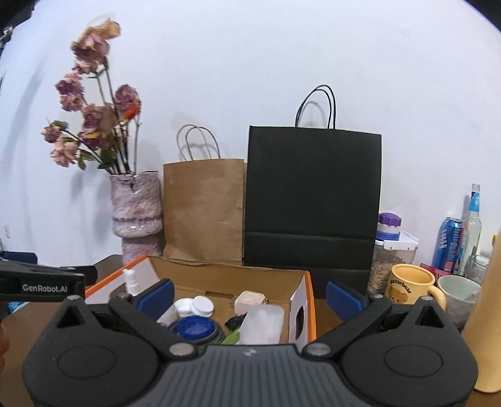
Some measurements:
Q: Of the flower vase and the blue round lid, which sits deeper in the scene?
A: the flower vase
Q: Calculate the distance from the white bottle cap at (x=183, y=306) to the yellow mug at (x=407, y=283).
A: 0.397 m
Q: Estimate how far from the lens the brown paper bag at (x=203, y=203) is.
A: 0.502 m
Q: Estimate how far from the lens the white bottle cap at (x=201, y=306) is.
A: 0.372 m
